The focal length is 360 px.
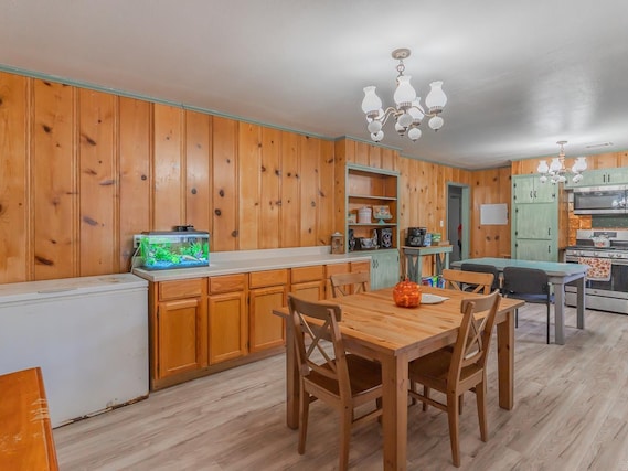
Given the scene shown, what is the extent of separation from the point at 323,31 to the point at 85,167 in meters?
2.17

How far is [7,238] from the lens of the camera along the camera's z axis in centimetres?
263

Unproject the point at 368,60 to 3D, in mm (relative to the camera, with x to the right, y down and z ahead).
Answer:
(364, -1177, 2422)

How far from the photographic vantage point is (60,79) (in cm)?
278

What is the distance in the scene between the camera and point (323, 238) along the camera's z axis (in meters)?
4.60

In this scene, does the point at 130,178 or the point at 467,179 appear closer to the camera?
the point at 130,178

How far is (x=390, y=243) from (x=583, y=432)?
3.20 metres

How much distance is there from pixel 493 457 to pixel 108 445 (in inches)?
86.5

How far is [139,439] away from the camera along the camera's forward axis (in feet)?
7.18

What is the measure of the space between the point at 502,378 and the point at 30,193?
11.9 ft

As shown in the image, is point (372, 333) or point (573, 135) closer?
point (372, 333)

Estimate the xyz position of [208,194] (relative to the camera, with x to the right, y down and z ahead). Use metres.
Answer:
(-1.05, -0.41, 3.60)

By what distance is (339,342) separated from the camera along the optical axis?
1.75m

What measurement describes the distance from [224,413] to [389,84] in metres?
2.71

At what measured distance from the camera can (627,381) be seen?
9.38 feet

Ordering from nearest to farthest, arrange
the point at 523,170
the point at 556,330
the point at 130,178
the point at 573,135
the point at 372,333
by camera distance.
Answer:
the point at 372,333 → the point at 130,178 → the point at 556,330 → the point at 573,135 → the point at 523,170

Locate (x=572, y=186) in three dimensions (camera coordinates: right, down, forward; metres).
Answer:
(4.00, -0.75, 5.55)

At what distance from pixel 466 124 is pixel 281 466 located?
145 inches

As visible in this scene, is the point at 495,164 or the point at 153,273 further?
the point at 495,164

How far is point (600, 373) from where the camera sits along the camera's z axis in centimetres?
302

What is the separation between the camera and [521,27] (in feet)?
6.60

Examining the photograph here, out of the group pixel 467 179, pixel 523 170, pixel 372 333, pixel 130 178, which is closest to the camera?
pixel 372 333

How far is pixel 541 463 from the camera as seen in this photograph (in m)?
1.91
